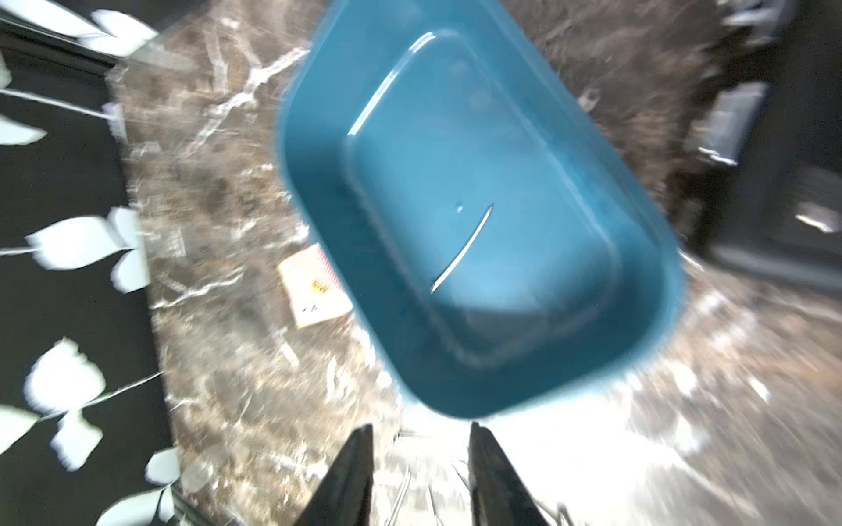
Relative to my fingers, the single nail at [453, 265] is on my right.
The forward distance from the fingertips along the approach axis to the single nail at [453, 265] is 0.145 metres.
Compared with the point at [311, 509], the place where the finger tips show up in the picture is higher.
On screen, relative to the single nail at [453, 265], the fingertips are lower.
